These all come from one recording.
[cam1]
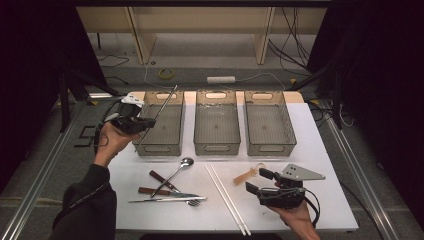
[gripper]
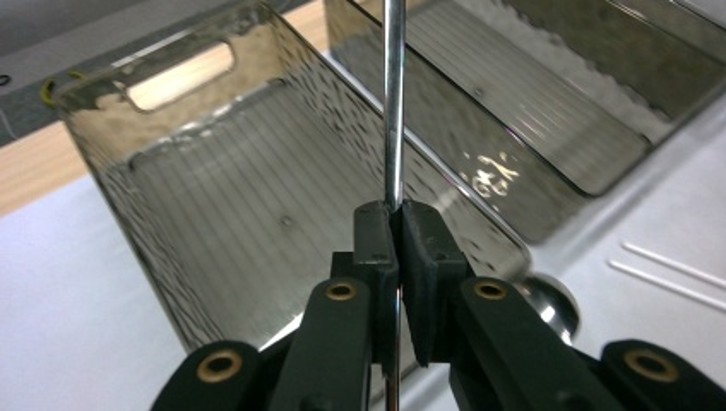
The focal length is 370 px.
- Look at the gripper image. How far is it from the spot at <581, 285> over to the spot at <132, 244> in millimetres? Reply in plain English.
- Best guess: 273 mm.
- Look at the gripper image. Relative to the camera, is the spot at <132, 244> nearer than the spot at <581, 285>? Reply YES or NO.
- YES
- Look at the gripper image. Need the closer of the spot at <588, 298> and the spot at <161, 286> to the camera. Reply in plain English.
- The spot at <161, 286> is closest.
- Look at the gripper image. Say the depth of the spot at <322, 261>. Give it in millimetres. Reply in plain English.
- Looks like 258 mm.
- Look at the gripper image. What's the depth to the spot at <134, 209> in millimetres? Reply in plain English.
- Somewhere near 230 mm.
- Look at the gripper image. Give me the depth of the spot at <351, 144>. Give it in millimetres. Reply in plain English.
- Estimated at 290 mm.
